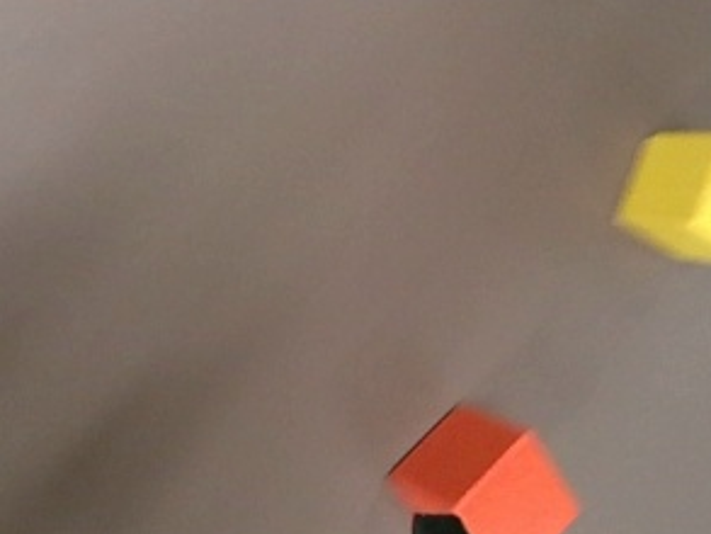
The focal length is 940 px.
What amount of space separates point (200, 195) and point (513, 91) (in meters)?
0.170

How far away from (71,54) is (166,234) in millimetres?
82

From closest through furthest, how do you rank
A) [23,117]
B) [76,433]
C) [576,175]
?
[23,117]
[76,433]
[576,175]

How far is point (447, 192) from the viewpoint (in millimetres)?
451

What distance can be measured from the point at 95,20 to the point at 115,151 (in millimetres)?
53

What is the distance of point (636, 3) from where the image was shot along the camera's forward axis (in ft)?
1.649

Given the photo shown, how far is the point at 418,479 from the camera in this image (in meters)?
0.432

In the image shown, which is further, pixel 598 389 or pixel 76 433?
pixel 598 389

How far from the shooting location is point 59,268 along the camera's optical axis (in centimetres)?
35.9

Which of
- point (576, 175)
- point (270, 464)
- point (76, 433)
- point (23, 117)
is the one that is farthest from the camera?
point (576, 175)

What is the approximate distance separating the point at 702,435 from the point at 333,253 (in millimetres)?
249

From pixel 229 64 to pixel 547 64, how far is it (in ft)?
0.559

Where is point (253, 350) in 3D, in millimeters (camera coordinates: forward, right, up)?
(407, -45, -35)

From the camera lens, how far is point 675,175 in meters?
0.485

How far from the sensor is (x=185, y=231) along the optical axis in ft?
1.265

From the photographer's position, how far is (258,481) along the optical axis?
1.355 ft

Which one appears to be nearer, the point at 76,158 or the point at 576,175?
the point at 76,158

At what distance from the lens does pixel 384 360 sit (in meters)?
0.441

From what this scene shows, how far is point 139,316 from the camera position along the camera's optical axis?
378 millimetres

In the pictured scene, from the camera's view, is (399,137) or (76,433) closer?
(76,433)

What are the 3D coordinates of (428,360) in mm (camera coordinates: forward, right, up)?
(454, 31, -42)

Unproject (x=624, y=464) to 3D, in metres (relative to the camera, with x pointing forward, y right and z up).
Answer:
(0.522, 0.134, -0.100)

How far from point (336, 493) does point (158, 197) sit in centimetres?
15.7
